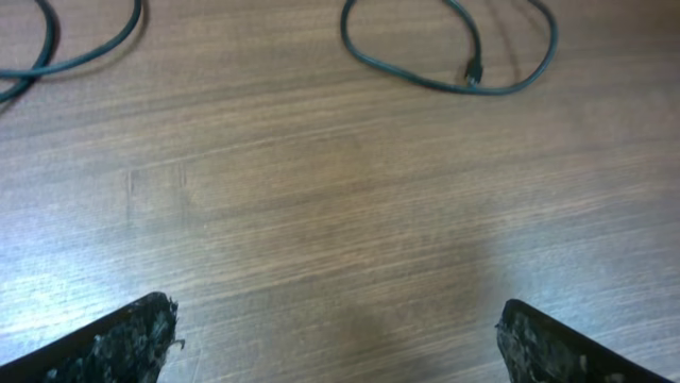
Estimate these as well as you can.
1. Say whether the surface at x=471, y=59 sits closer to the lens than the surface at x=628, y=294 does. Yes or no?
No
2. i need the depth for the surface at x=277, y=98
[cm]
The range from the camera to the surface at x=277, y=98 is 28 cm.
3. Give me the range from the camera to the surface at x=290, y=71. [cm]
From the look of it, the surface at x=290, y=71 is 30 cm from the camera.
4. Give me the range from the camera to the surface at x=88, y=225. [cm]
The surface at x=88, y=225 is at a depth of 23 cm.
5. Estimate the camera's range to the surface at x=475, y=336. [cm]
From the look of it, the surface at x=475, y=336 is 23 cm from the camera.
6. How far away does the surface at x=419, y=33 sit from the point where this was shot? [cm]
The surface at x=419, y=33 sits 33 cm from the camera.
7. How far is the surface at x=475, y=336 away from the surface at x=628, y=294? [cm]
The Euclidean distance from the surface at x=475, y=336 to the surface at x=628, y=294 measures 12 cm.
